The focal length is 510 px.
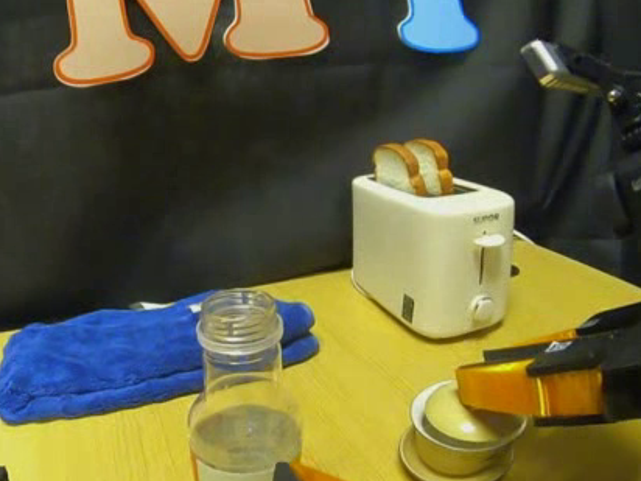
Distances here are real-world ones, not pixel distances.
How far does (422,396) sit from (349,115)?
0.438 meters

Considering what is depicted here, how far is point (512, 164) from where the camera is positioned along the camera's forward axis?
2.449 ft

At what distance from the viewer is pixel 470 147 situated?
2.378 ft

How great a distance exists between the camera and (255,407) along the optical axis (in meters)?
0.206

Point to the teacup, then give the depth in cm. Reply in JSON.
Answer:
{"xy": [459, 436], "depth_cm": 29.0}

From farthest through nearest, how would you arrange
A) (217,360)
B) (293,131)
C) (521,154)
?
(521,154) → (293,131) → (217,360)

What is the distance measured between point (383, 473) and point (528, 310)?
13.96 inches

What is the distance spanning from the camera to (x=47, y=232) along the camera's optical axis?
52.4 centimetres

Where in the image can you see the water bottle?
(243, 424)

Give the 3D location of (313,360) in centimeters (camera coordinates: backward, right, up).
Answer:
(-48.2, -0.3, -13.3)

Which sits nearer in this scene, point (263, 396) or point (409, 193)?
point (263, 396)

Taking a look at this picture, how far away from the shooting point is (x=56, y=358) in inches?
16.28

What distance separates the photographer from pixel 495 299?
51.5cm

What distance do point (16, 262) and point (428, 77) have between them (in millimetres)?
630

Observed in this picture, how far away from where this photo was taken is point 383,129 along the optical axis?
679 mm

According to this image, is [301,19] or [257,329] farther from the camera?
[301,19]

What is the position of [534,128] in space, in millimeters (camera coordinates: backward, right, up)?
(-732, 356, 195)

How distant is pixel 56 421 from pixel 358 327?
336mm

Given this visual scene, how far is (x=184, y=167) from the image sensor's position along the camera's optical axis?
577 mm
